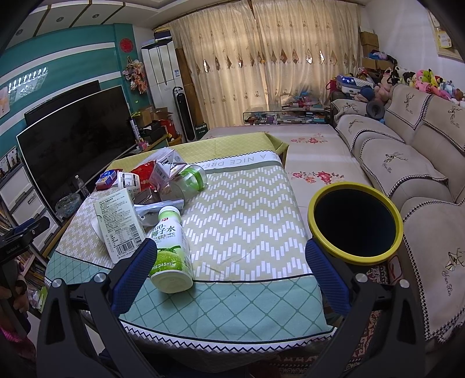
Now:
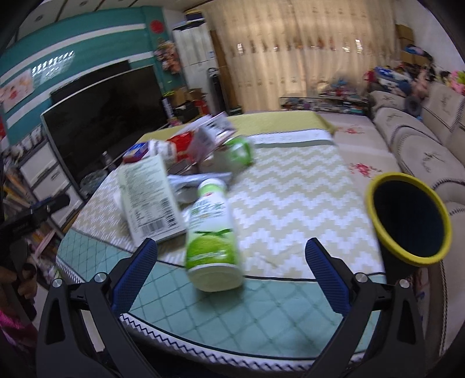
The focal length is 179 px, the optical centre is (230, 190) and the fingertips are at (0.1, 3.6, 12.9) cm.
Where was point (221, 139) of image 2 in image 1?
[174, 172]
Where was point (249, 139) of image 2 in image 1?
[201, 167]
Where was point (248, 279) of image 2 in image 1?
[198, 282]
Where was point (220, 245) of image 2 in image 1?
[172, 257]
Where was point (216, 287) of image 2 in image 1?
[174, 289]
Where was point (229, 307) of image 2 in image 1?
[185, 304]
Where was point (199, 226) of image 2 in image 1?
[158, 245]
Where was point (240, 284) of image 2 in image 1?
[191, 286]
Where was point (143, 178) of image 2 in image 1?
[114, 209]
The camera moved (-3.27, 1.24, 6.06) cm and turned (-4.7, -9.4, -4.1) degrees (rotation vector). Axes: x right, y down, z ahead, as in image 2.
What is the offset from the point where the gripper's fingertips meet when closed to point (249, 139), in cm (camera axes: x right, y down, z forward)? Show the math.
Same point in image 1: (201, 167)
Lens distortion: too large to triangulate
Estimated depth ~ 31.2 cm
Right of the camera ~ 3.4 cm
Down from the camera ~ -9.1 cm
Offset = (right, down, depth) - fingertips = (3.4, -9.1, 31.2) - (0.1, 3.6, 12.9) = (3.3, -12.7, 18.3) cm
Between the fingers? no
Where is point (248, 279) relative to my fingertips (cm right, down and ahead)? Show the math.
Same point in image 1: (198, 282)
Lens distortion: too large to triangulate
Estimated depth ~ 16.6 cm
Right of the camera ~ 1.9 cm
Down from the camera ~ 9.1 cm
Offset = (right, down, depth) - fingertips = (1.9, 9.1, 16.6) - (0.1, 3.6, 12.9) = (1.8, 5.5, 3.7) cm
Between the fingers? no
